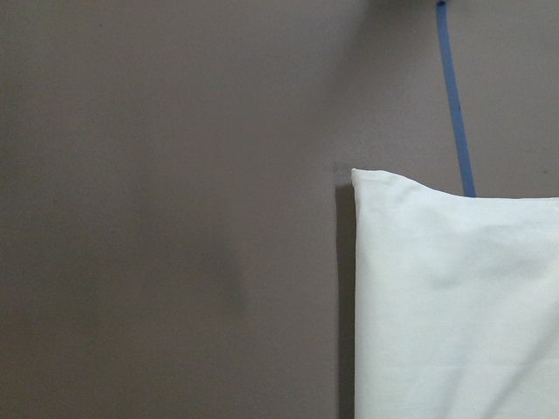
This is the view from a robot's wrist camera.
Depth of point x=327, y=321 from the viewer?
10.4 inches
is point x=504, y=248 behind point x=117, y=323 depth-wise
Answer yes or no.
yes
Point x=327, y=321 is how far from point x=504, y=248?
5.8 inches
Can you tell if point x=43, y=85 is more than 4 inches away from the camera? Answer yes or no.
yes
